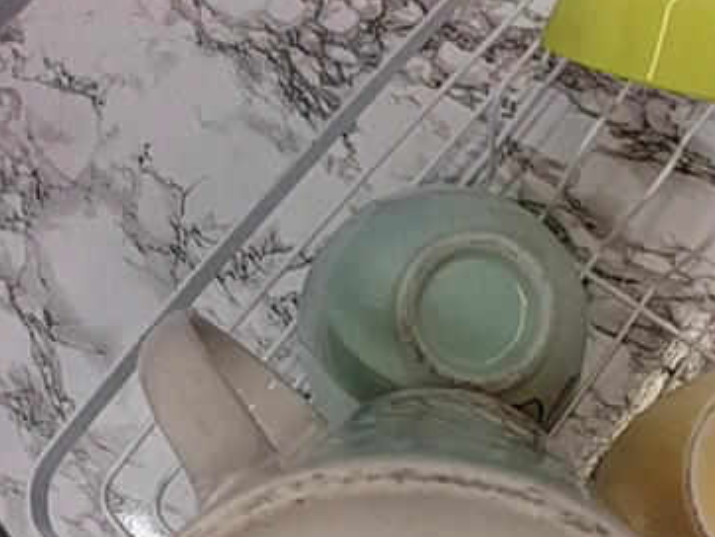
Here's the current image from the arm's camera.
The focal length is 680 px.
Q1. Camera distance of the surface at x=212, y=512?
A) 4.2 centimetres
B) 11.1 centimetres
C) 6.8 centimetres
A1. C)

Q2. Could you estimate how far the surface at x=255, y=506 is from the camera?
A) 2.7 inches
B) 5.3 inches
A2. A)

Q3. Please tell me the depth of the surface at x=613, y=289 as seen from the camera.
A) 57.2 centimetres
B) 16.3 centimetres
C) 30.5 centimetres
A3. C)

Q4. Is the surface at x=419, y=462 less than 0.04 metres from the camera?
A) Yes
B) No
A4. B)

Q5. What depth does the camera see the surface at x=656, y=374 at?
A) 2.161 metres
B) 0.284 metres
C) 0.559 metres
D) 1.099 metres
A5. B)

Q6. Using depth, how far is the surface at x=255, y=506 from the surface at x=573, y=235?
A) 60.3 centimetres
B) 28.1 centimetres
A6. B)

